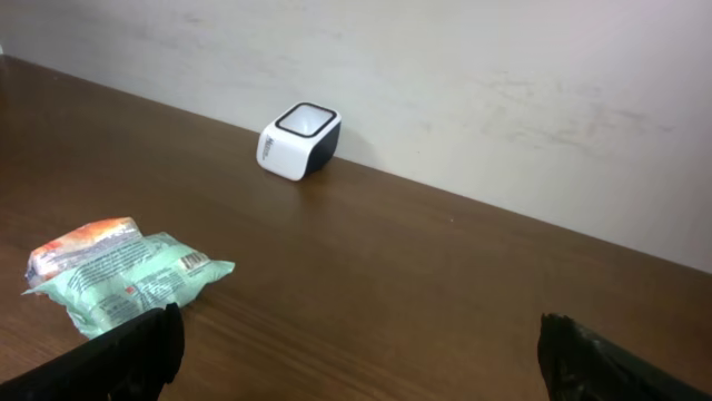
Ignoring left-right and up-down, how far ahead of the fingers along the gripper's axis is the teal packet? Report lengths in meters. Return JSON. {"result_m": 0.155}
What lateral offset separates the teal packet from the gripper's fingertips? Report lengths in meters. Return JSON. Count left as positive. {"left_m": 0.158}
